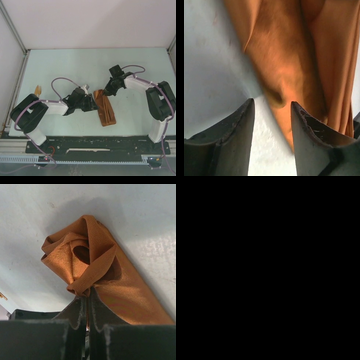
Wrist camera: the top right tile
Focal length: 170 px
**distance from fingertips to the cloth located at x=290, y=52? Report lengths in inches.**
Approx. 1.9 in

